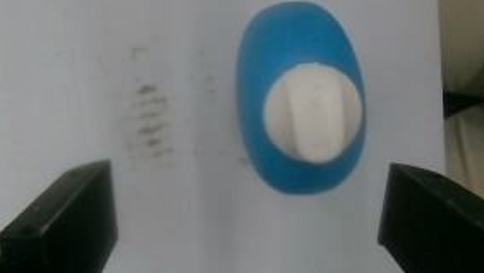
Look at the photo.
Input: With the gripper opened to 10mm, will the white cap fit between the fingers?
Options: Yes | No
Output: No
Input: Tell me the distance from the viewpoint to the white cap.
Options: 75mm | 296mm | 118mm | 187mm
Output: 118mm
